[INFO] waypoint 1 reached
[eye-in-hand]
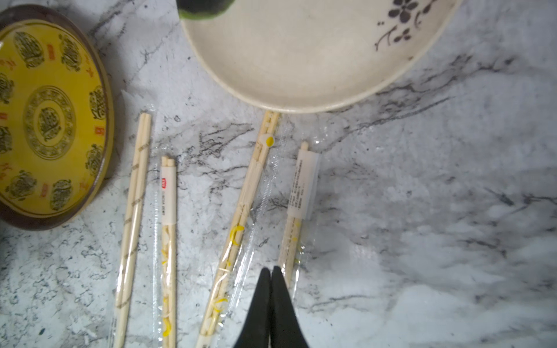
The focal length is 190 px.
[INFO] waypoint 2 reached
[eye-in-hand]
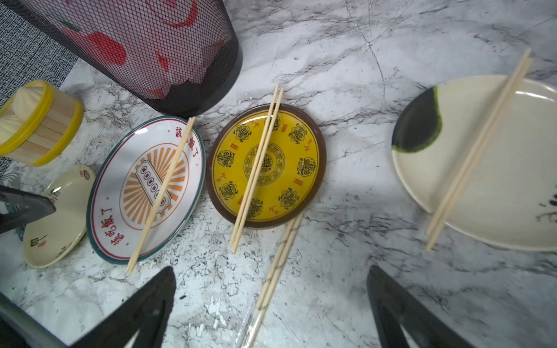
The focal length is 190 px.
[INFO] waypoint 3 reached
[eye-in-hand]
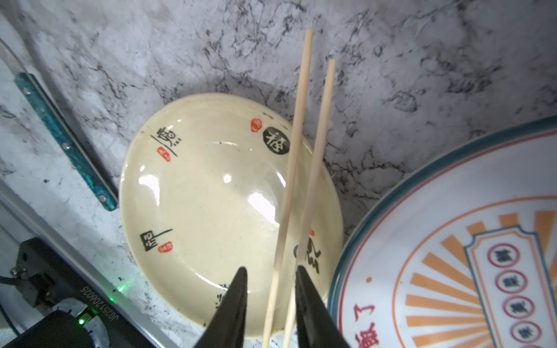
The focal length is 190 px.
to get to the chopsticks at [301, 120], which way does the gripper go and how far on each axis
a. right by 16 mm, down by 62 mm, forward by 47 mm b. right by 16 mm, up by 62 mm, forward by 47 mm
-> b.
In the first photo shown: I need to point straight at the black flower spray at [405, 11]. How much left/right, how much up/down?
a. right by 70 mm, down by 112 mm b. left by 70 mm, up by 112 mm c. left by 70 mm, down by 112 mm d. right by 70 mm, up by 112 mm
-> d.
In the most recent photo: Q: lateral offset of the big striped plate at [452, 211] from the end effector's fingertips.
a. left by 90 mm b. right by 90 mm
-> b.
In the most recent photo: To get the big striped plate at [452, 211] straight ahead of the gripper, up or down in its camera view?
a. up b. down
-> a.
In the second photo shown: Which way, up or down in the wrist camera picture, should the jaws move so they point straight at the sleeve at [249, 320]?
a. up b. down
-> b.
